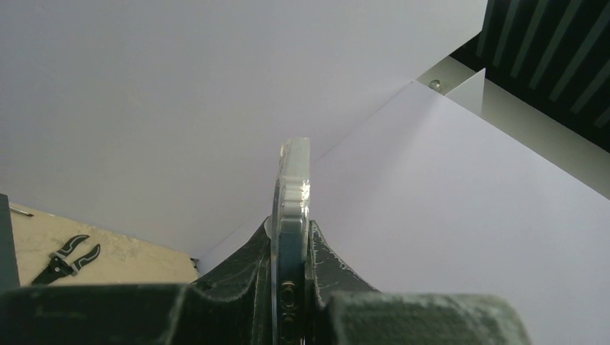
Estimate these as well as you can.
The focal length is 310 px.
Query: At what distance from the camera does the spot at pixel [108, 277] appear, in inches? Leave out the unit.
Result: 24.2
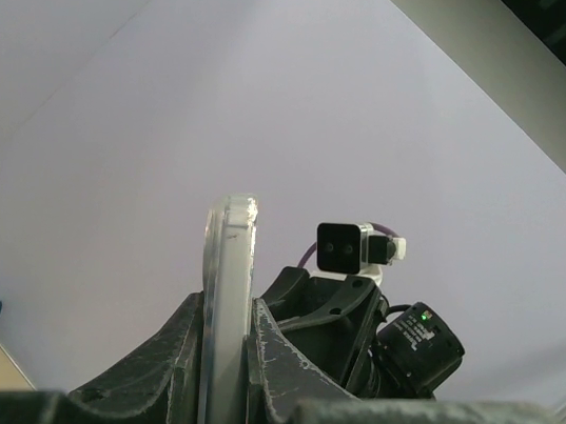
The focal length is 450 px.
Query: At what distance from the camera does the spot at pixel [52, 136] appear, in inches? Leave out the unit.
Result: 33.3
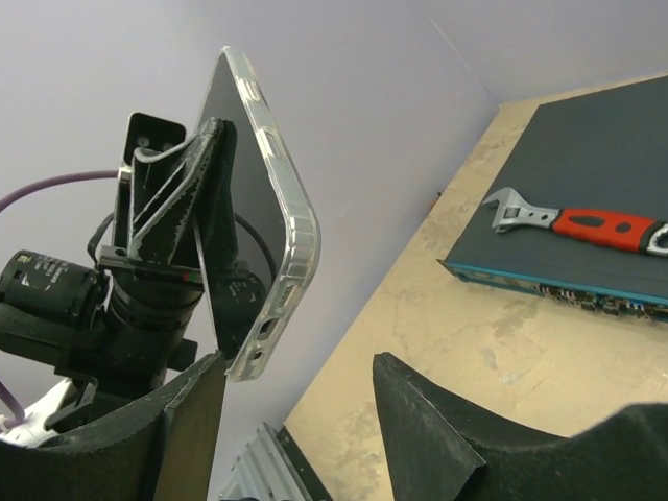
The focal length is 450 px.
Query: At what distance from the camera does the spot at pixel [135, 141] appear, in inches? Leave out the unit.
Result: 12.2
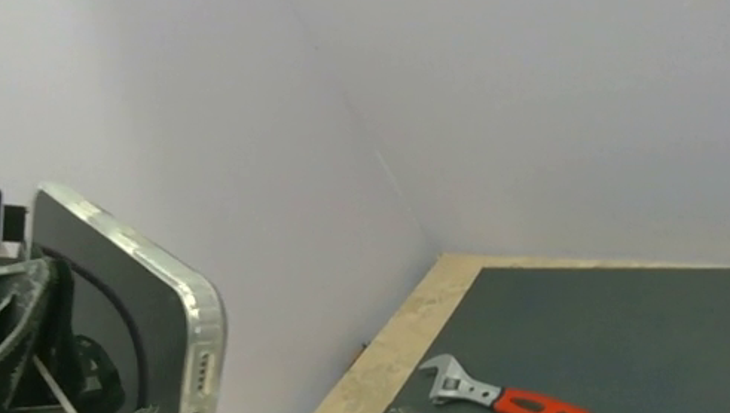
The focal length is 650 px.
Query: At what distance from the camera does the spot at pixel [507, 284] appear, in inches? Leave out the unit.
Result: 33.8
